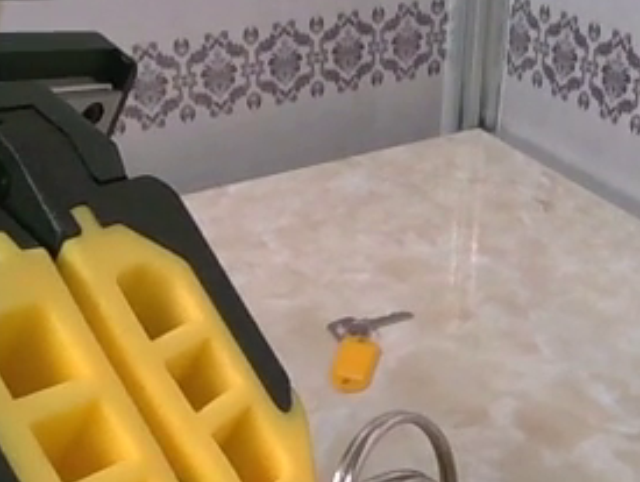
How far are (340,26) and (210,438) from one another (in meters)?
0.713

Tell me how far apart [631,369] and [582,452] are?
0.081 m

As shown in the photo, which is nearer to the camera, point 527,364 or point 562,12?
point 527,364

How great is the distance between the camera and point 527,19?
0.805 m

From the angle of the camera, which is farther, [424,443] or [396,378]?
[396,378]

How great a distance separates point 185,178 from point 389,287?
0.264 m

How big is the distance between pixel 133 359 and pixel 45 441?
0.017 m

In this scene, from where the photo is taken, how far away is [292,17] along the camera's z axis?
77.0cm

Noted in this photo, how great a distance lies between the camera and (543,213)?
681 mm

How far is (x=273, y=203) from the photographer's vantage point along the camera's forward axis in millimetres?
704

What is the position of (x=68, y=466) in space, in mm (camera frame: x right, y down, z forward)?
(-29, 26, 103)

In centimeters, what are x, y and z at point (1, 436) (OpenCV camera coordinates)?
(-3.3, 2.0, 9.2)

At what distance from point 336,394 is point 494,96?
454mm

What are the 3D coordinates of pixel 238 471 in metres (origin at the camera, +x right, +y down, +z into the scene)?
(-0.011, 0.031, 0.121)

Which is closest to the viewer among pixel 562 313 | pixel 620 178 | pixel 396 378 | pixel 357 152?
pixel 396 378

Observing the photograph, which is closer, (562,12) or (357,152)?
(562,12)

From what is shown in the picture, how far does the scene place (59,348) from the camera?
0.105 meters

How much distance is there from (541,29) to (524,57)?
1.27 inches

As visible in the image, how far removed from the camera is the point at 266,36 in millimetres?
766

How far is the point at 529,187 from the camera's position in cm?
72.1

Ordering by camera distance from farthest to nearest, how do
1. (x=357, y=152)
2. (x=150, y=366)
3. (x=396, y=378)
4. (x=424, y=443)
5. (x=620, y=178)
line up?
(x=357, y=152), (x=620, y=178), (x=396, y=378), (x=424, y=443), (x=150, y=366)

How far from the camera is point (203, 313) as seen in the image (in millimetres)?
125

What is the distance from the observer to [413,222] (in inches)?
26.49
